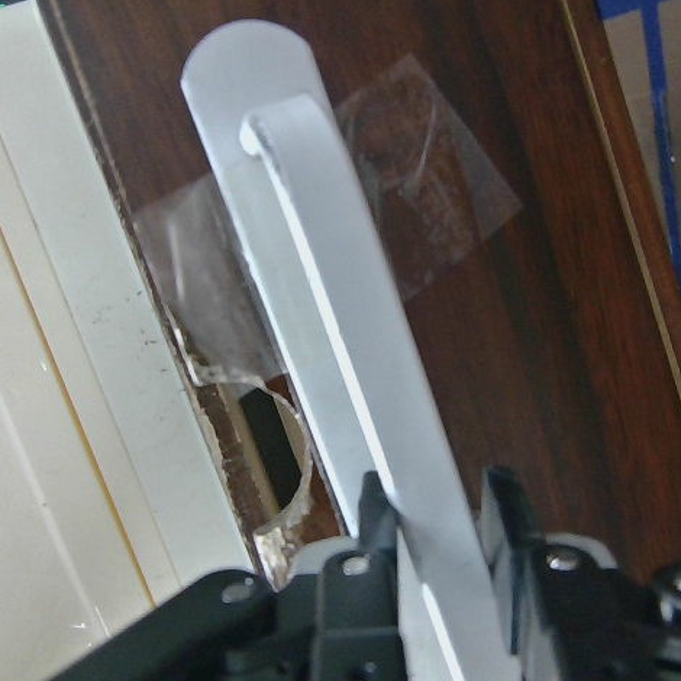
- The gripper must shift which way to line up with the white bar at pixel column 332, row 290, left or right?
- Left
